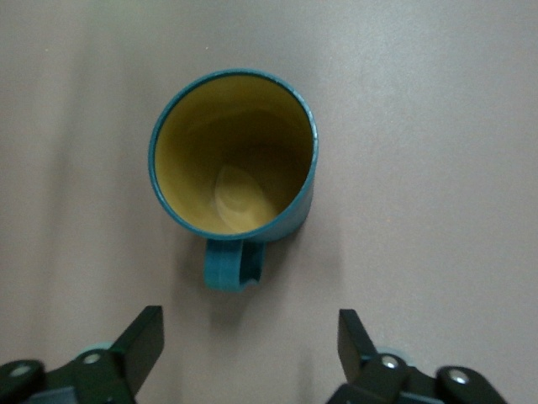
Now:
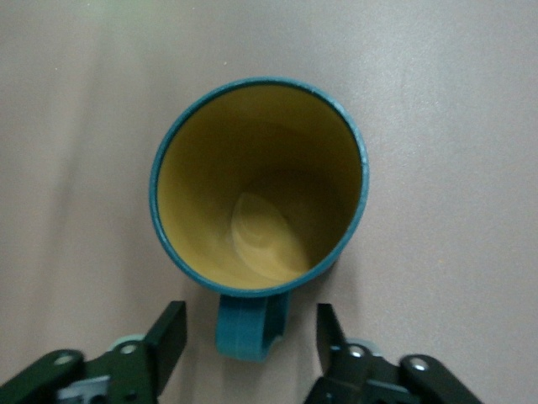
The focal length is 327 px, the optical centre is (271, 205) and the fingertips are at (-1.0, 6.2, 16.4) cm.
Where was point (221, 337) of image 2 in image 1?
[207, 273]
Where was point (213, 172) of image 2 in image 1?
[198, 147]
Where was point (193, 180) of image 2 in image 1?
[182, 154]
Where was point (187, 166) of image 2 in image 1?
[177, 142]
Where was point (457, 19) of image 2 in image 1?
[411, 11]
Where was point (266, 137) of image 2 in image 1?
[242, 117]
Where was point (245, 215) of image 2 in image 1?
[227, 185]
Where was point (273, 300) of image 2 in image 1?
[250, 253]
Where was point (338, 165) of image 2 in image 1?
[300, 141]
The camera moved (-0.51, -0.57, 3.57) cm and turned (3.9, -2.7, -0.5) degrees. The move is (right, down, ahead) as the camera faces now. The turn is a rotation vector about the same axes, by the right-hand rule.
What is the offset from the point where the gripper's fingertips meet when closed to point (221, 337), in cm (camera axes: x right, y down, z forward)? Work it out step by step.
Match in image 1: (207, 273)
Lens distortion: small
With the camera's turn undone = (207, 273) rotated by (-3.9, 2.7, 0.5) degrees = (221, 295)
Parallax in y = 295 - 337 = -42 px
Pixels from centre = 295 - 205 = 90 px
Depth = (focal length × move down - pixels from centre × move ahead) / parallax = (327 × (-0.57) - 90 × 3.57) / (-42) = (-186.39 - 321.3) / (-42) = -507.69 / (-42) = 12.1 cm
Right of the camera = (x - centre x) × depth / focal length = (221 - 271) × 12.1 / 327 = -1.9 cm
Down from the camera = (y - centre y) × depth / focal length = (337 - 205) × 12.1 / 327 = 4.9 cm
From the fingertips = (right, down, depth) - fingertips = (-1.9, 4.9, 12.1) - (-1.0, 6.2, 16.4) = (-0.9, -1.3, -4.3) cm
Between the fingers? maybe
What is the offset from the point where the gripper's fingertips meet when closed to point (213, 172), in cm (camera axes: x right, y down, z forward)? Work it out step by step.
Match in image 1: (198, 147)
Lens distortion: small
With the camera's turn undone = (198, 147) rotated by (-3.9, 2.7, 0.5) degrees = (215, 170)
Parallax in x = 215 - 213 = 2 px, too small to triangulate
Depth by eye ≈ 17.0 cm
Right of the camera = (x - centre x) × depth / focal length = (213 - 271) × 17.0 / 327 = -3.0 cm
Down from the camera = (y - centre y) × depth / focal length = (172 - 205) × 17.0 / 327 = -1.7 cm
From the fingertips = (right, down, depth) - fingertips = (-3.0, -1.7, 17.0) - (-1.0, 6.2, 16.4) = (-2.0, -7.9, 0.6) cm
Between the fingers? no
